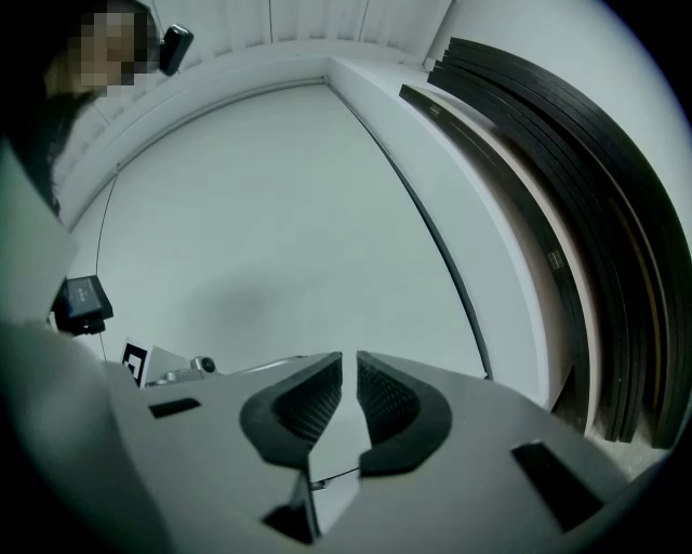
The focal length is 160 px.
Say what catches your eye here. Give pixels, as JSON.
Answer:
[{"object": "covering", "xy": [282, 218]}]

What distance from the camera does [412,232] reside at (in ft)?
1.169
